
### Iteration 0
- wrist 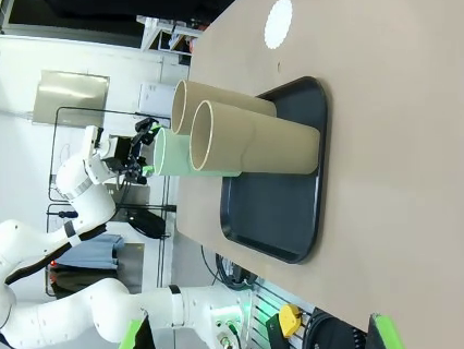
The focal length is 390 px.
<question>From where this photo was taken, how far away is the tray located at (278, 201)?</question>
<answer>About 0.61m</answer>
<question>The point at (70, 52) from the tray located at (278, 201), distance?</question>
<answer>About 4.26m</answer>
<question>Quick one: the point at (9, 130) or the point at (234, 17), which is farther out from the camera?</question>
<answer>The point at (9, 130)</answer>
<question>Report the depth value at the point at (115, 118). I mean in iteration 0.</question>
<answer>About 4.24m</answer>
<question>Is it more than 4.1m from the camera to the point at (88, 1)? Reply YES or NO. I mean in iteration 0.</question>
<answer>NO</answer>

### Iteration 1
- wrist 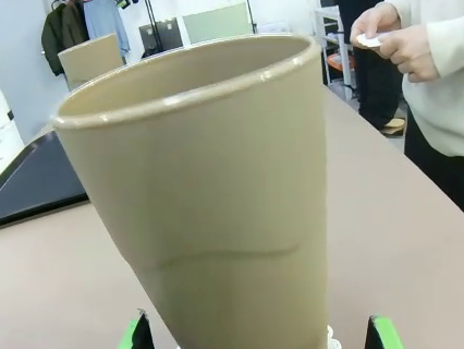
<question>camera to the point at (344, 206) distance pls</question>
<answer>About 0.31m</answer>
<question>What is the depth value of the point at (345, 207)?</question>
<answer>About 0.31m</answer>

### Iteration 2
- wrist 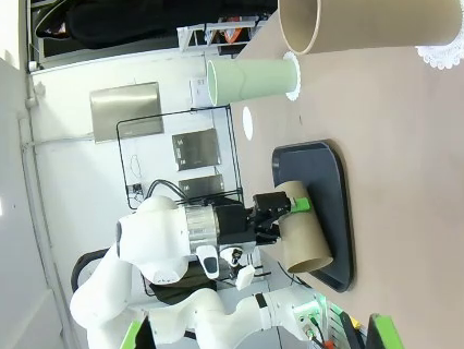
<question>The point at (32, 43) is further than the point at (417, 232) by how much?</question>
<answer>About 3.81m</answer>
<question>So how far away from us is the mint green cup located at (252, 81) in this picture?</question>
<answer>About 0.70m</answer>
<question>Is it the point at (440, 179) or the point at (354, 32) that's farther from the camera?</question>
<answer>The point at (440, 179)</answer>
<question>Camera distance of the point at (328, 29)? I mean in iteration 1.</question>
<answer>About 3.60m</answer>
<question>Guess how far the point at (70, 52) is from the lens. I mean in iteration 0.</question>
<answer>About 4.13m</answer>
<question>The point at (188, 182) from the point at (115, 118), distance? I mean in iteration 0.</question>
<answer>About 3.41m</answer>
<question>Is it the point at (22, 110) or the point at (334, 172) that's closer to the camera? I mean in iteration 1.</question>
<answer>The point at (334, 172)</answer>
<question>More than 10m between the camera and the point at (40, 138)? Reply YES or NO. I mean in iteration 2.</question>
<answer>NO</answer>
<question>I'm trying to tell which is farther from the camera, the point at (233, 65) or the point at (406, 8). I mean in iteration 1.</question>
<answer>The point at (406, 8)</answer>
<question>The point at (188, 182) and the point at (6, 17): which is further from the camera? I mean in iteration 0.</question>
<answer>The point at (6, 17)</answer>
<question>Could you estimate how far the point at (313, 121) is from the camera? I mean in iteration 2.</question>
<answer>About 0.69m</answer>
